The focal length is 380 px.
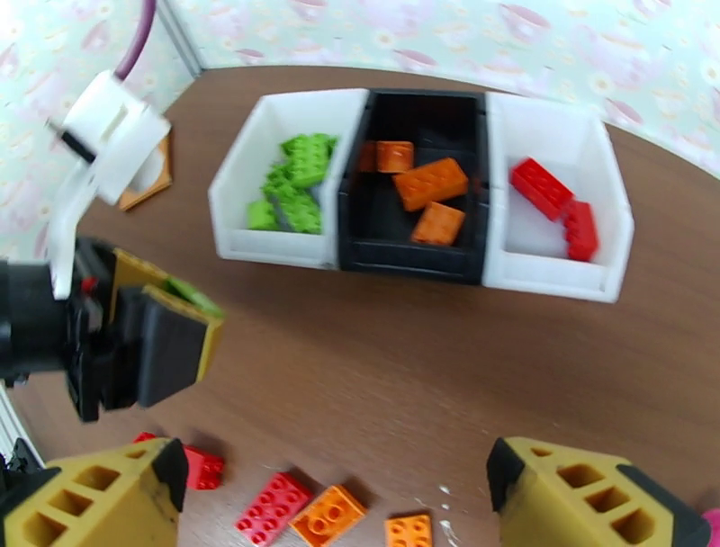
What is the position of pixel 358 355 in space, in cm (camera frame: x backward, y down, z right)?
(-30.4, 6.4, 0.9)

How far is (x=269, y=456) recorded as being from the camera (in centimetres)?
27.9

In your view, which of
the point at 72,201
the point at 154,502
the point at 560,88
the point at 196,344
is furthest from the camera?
the point at 560,88

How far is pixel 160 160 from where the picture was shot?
0.154 m

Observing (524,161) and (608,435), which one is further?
(524,161)

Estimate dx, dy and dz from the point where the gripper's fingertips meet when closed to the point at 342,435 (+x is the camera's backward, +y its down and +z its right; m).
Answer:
(-0.187, 0.075, -0.006)

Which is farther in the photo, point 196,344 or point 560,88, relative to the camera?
point 560,88

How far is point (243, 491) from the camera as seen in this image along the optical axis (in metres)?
0.268

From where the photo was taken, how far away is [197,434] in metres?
0.299

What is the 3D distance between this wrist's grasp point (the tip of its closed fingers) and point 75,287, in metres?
0.139

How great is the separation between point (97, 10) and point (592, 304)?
2.725 ft

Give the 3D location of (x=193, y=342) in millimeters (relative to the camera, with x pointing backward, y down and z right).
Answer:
(-172, 32, -75)

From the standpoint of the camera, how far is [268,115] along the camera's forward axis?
0.370m

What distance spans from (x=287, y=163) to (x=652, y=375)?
1.393ft

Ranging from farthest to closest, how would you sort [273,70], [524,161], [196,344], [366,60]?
[273,70] > [366,60] > [524,161] > [196,344]

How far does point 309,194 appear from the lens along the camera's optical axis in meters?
0.380

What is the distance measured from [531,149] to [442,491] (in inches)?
13.12

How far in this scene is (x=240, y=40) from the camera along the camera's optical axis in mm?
562

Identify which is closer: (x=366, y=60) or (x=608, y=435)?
(x=608, y=435)

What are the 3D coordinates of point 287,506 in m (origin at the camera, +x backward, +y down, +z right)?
(-0.240, 0.171, -0.044)

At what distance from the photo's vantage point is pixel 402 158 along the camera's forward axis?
359 mm

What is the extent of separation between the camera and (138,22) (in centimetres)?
48.6

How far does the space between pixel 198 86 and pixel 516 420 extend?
0.707 metres

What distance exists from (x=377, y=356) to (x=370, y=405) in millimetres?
40

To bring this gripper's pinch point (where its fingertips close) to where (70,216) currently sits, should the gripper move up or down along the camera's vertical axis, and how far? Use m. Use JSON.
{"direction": "up", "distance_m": 0.075}

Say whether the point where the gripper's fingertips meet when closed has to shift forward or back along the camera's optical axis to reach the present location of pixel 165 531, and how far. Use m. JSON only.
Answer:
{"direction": "back", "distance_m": 0.021}

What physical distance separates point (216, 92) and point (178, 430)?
0.535 meters
